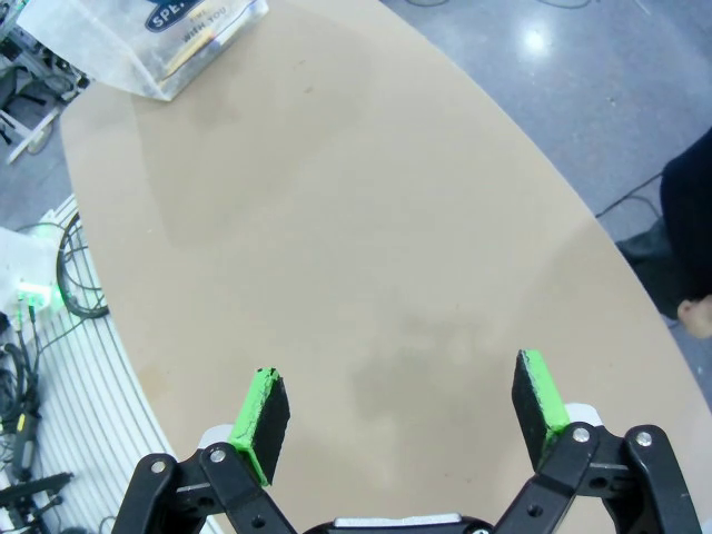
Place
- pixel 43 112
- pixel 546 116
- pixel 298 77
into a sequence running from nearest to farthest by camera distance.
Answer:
1. pixel 298 77
2. pixel 546 116
3. pixel 43 112

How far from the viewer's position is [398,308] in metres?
0.441

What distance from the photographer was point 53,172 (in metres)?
1.649

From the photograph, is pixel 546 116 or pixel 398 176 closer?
pixel 398 176

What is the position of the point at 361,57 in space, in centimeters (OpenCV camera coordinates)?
(0.5, -31.1, 52.1)

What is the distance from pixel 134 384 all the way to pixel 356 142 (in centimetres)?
54.3

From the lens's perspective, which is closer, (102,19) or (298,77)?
(102,19)

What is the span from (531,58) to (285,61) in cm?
142.1

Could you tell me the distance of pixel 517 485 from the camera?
15.06 inches

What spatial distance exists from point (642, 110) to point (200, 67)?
1763mm

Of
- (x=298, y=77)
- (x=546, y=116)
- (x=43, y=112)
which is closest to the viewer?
(x=298, y=77)

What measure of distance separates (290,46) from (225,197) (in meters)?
0.262

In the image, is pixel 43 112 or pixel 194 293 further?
pixel 43 112

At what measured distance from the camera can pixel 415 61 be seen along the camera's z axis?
1.671ft

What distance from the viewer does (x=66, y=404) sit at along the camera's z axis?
0.620 m

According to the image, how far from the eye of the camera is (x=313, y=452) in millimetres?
418

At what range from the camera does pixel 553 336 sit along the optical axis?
1.356 feet

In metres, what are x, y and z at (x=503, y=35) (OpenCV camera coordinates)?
(0.660, -1.080, 1.513)

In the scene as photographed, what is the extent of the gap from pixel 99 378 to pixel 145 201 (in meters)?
0.360

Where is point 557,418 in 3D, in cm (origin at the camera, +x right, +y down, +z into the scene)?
(4.9, 3.6, 8.6)

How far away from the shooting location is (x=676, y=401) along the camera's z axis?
0.373m

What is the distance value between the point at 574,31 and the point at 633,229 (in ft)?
3.297

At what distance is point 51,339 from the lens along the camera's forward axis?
0.652 meters
